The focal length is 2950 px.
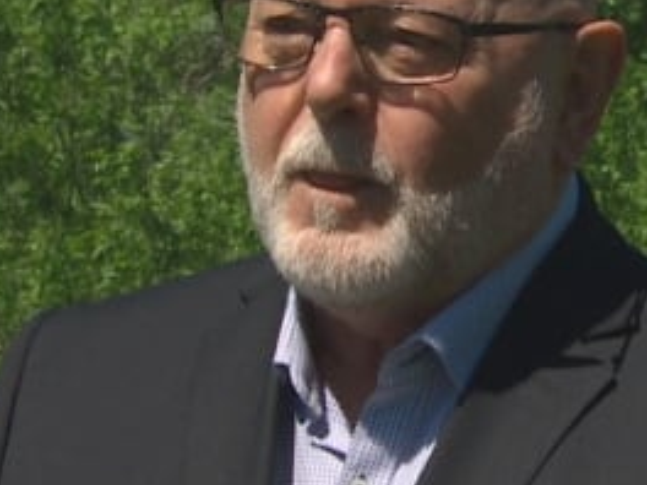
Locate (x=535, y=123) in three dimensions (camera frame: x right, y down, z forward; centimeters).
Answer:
(18, -10, 252)

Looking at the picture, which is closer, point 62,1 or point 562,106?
point 562,106

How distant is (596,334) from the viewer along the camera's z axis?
2.49 m

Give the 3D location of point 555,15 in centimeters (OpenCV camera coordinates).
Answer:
(20, -19, 250)

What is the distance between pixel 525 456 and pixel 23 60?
8979mm

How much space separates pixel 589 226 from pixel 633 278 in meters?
0.07

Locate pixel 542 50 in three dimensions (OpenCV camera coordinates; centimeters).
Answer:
(19, -16, 250)

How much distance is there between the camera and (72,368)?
8.73ft

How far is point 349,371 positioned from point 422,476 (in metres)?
0.16

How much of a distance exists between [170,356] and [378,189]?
0.31 metres

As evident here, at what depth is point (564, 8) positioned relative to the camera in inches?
98.9

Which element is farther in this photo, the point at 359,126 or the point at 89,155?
the point at 89,155

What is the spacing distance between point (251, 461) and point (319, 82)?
1.10 ft

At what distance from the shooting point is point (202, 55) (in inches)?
568

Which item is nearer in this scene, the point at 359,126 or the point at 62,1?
the point at 359,126

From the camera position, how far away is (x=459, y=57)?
8.06ft

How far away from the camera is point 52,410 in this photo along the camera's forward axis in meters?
2.64

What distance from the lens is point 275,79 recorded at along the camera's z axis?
251 centimetres

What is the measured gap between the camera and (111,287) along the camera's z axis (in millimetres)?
10503

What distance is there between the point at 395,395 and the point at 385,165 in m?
0.21

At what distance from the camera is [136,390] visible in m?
2.63
